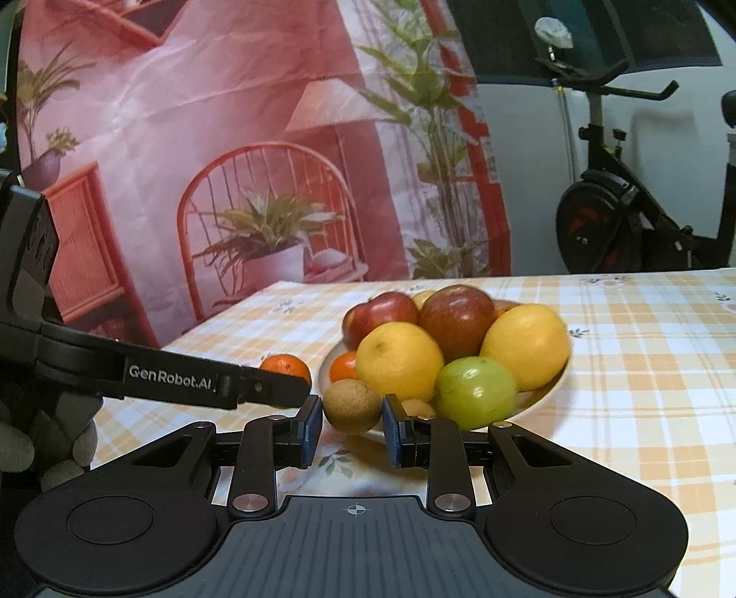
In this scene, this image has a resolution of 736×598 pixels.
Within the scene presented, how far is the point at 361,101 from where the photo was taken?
0.72 meters

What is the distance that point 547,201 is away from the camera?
1313 millimetres

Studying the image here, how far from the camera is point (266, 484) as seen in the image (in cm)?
6.3

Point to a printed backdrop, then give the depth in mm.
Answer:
[230,161], 651 mm

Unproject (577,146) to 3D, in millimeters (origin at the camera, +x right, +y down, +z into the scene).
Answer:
(1064, -825, 1204)

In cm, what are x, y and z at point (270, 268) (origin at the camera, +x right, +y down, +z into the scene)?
(-18.2, -11.8, 75.2)

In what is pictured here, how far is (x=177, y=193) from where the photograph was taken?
62.7 centimetres

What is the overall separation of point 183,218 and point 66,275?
1.011 ft

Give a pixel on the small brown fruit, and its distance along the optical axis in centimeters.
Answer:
(352,406), 13.4 centimeters

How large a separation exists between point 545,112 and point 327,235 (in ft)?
4.19

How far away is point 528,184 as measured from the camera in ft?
4.25

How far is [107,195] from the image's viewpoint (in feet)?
1.83

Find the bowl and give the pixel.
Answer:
[543, 390]

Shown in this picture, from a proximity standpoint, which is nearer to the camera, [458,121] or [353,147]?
[353,147]

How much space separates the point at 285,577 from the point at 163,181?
0.77 metres

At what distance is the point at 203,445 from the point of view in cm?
7.6

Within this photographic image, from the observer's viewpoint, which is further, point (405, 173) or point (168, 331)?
point (405, 173)

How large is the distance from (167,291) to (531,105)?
1593 millimetres

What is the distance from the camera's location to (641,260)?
86.9cm

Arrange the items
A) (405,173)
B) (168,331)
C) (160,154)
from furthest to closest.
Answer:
(405,173) → (168,331) → (160,154)
